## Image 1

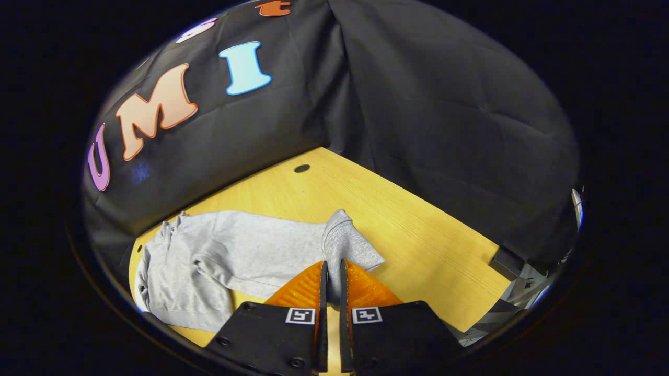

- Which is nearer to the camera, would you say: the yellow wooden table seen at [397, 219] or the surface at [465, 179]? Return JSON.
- {"answer": "yellow wooden table seen at [397, 219]"}
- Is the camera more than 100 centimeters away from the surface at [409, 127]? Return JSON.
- {"answer": false}
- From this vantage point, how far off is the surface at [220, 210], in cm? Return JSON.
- {"answer_cm": 40.3}
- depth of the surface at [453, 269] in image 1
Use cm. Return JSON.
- {"answer_cm": 17.5}
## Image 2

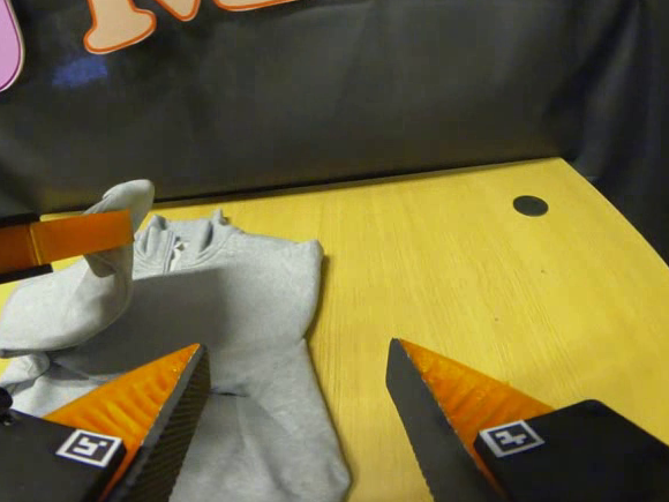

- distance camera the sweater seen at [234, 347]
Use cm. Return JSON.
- {"answer_cm": 33.0}
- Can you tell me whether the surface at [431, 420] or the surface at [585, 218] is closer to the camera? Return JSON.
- {"answer": "surface at [431, 420]"}
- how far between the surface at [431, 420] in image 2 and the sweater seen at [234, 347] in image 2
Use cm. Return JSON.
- {"answer_cm": 25.8}
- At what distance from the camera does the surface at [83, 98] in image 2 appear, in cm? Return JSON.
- {"answer_cm": 45.0}
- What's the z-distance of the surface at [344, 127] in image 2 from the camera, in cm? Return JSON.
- {"answer_cm": 52.8}
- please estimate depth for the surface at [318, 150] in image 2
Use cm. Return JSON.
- {"answer_cm": 55.3}
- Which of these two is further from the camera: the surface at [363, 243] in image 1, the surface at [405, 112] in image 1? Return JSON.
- {"answer": "surface at [405, 112] in image 1"}
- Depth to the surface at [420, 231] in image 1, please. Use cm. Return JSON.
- {"answer_cm": 24.9}
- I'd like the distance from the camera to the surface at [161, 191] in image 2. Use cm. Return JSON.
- {"answer_cm": 59.2}
